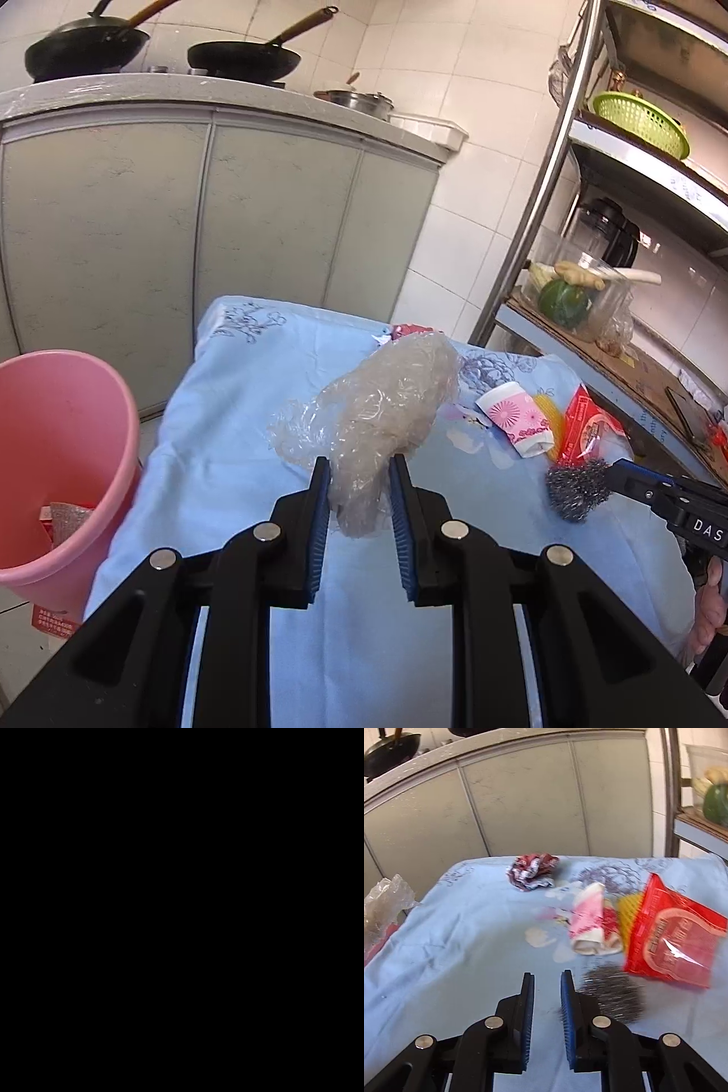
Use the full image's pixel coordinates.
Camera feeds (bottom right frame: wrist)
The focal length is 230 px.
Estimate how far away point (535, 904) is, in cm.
31.4
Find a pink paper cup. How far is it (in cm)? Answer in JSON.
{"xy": [590, 923], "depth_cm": 21.9}
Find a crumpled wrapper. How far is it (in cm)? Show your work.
Position in the image: (533, 869)
Edges: (506, 873), (552, 871)
Span in the image = √((552 − 506)² + (873 − 871)²) = 46 px
Real span ≈ 6.7 cm
Distance = focal length × real span ÷ span in the image = 230 × 6.7 ÷ 46 = 33.5 cm
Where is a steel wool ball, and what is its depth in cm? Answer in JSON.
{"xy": [611, 996], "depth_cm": 19.0}
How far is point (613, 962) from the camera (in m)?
0.220
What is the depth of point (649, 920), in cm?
18.8
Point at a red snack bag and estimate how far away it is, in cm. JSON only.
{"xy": [676, 945], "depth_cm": 15.9}
